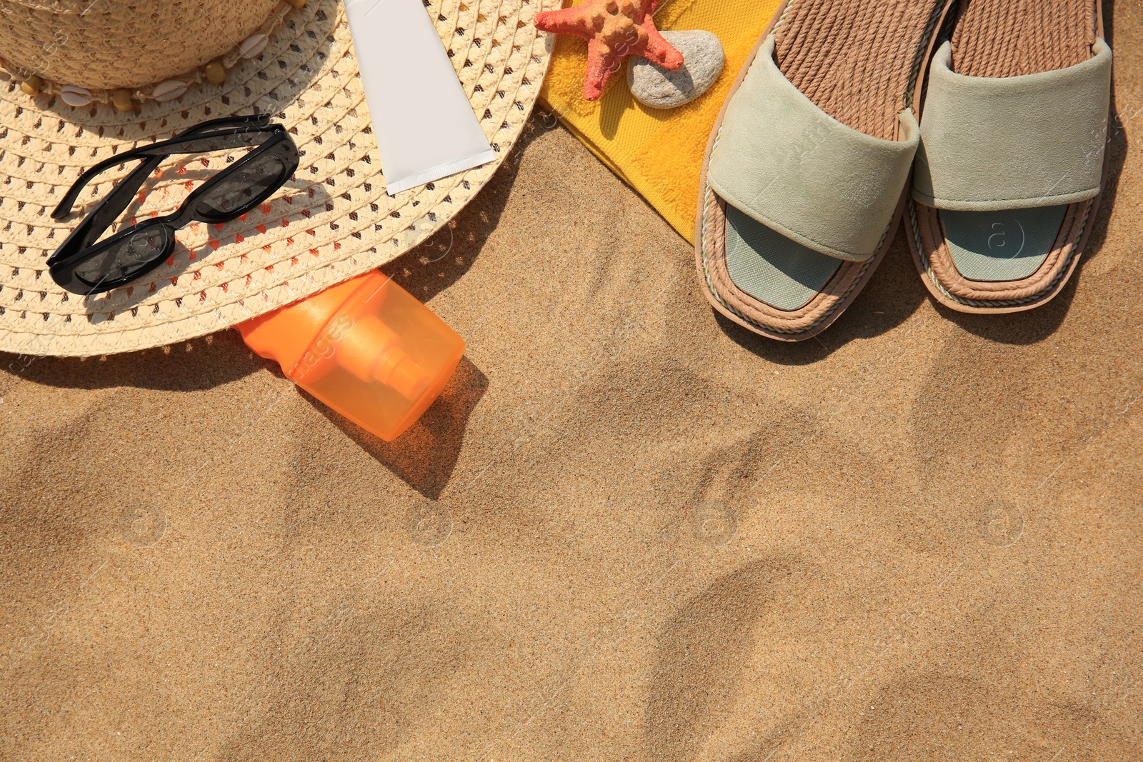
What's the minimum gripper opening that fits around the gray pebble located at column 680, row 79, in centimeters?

5.6 centimeters

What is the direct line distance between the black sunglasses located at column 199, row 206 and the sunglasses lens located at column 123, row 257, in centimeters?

4.5 centimeters

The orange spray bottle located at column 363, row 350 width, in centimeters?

7.7 centimeters

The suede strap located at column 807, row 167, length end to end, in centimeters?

10.5 centimeters

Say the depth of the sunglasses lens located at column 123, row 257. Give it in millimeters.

408 millimeters

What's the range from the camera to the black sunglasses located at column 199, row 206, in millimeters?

410 millimeters

